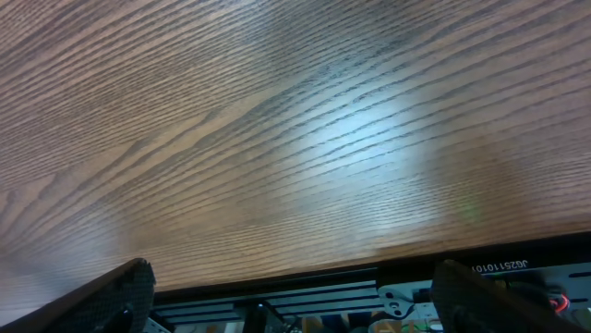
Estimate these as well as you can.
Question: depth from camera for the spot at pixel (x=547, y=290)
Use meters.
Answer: Roughly 0.258 m.

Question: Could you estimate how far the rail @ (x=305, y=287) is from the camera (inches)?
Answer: 12.7 in from the camera.

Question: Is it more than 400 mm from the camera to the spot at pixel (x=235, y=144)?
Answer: no

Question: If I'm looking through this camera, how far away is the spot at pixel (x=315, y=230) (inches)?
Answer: Roughly 11.0 in from the viewpoint.

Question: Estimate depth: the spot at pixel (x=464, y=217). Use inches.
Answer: 9.7 in, roughly.

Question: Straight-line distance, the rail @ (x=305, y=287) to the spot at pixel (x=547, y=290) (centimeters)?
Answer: 21.9 cm or so.

